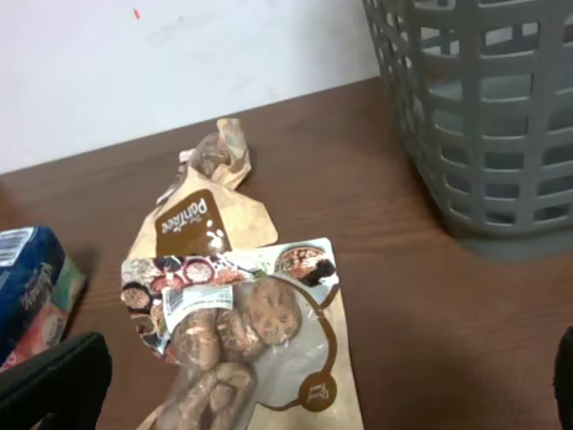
I wonder if the surface at x=269, y=407 is further away from the camera than the surface at x=261, y=139. Yes or no?
no
Which has more distance from the camera: the surface at x=308, y=192 or the surface at x=488, y=214?
The surface at x=308, y=192 is the more distant one.
Seen from the camera, which is farther off, the surface at x=429, y=88 or the surface at x=266, y=17?
That's the surface at x=266, y=17.
Does the surface at x=109, y=197 lie beyond 30 cm of the camera? Yes or no?
yes
What's the length of the vector from the surface at x=109, y=197 to the surface at x=429, y=88 in centimeters?
I'd say 45.0 cm.
What is the true 3D distance from the surface at x=488, y=214 to the surface at x=269, y=407 in centimeters?
Estimated: 18.5 cm.
